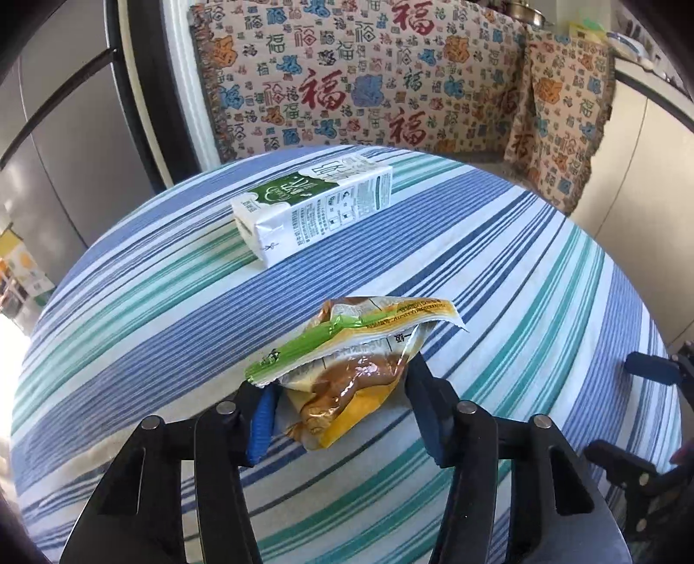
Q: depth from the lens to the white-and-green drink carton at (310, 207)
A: 16.3 centimeters from the camera.
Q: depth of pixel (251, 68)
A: 44.8 centimeters from the camera.
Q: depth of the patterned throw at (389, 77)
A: 51.8 centimeters from the camera.
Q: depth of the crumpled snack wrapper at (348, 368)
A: 9.0 centimeters from the camera.
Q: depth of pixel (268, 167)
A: 26.8 centimeters from the camera.
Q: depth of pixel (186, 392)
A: 11.1 centimeters from the camera.
